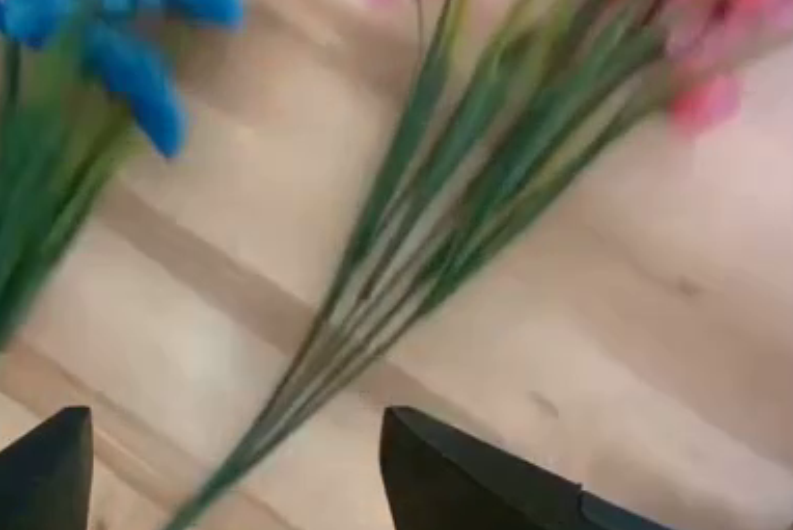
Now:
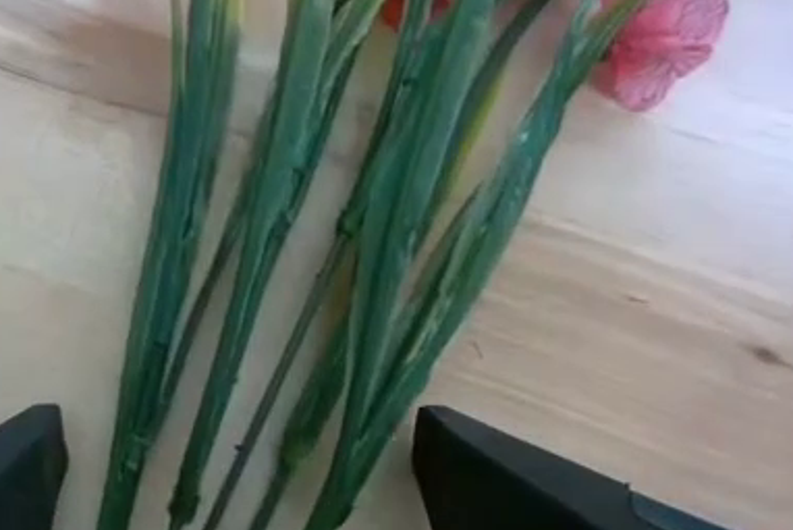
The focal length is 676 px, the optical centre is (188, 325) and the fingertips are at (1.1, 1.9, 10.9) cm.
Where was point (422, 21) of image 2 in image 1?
[556, 77]
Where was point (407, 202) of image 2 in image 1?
[502, 189]
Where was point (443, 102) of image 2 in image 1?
[537, 140]
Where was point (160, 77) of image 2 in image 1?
[405, 71]
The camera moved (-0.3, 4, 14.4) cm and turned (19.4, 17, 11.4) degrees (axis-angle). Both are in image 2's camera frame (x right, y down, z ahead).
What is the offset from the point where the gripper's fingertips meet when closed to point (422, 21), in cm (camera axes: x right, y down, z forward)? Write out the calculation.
Match in image 1: (556, 77)
Lens distortion: small
Corrected for the turn = (556, 77) rotated by (-19.4, -17, -11.4) degrees = (285, 289)
Shift in y = 289 - 21 = 268 px
Pixels from centre = 289 - 325 = -36 px
Depth = (focal length * move down - pixels from centre * move ahead) / shift = (676 * 4 - (-36) * 14.4) / 268 = (2704 - (-518.4)) / 268 = 3222.4 / 268 = 12.0 cm
Right of the camera = (x - centre x) * depth / focal length = (422 - 188) * 12.0 / 676 = 4.2 cm
Down from the camera = (y - centre y) * depth / focal length = (21 - 325) * 12.0 / 676 = -5.4 cm
From the fingertips = (right, down, depth) - fingertips = (4.2, -5.4, 12.0) - (1.1, 1.9, 10.9) = (3.1, -7.3, 1.1) cm
Between the fingers? no
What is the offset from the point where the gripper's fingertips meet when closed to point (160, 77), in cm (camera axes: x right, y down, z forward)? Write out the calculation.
Match in image 1: (405, 71)
Lens distortion: small
Corrected for the turn = (405, 71) rotated by (-19.4, -17, -11.4) degrees = (163, 301)
Shift in y = 301 - 77 = 224 px
Pixels from centre = 301 - 325 = -24 px
Depth = (focal length * move down - pixels from centre * move ahead) / shift = (676 * 4 - (-24) * 14.4) / 224 = (2704 - (-345.6)) / 224 = 3049.6 / 224 = 13.6 cm
Right of the camera = (x - centre x) * depth / focal length = (160 - 188) * 13.6 / 676 = -0.6 cm
Down from the camera = (y - centre y) * depth / focal length = (77 - 325) * 13.6 / 676 = -5.0 cm
From the fingertips = (right, down, depth) - fingertips = (-0.6, -5.0, 13.6) - (1.1, 1.9, 10.9) = (-1.7, -6.9, 2.7) cm
Between the fingers? no
